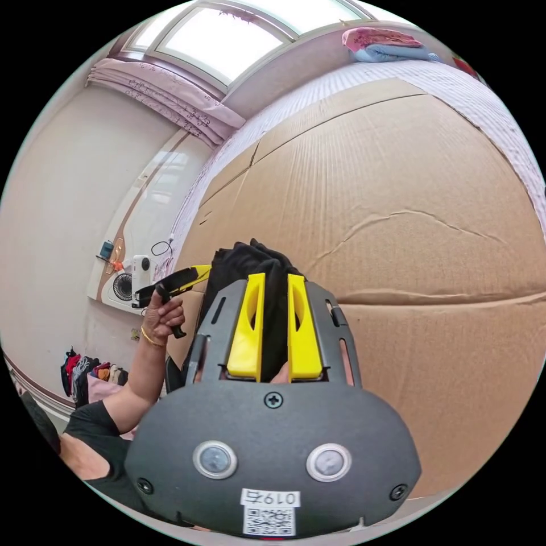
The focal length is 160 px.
### I want to know how far the spot at (201, 222) is from the camera. I need it in inches.
37.3

### Say the depth of the spot at (343, 225). I need it in inches.
10.4

### Is it the spot at (385, 193) or the spot at (194, 142) that's closer to the camera?
spot at (385, 193)

### How far into the scene is the spot at (175, 155), counting from the camera (inches)?
65.7

### whats closer to the camera the spot at (179, 197) or the spot at (320, 264)
spot at (320, 264)

### What's the as-the-crow-flies distance from the spot at (385, 193) to the spot at (175, 155) (inches)?
107.2

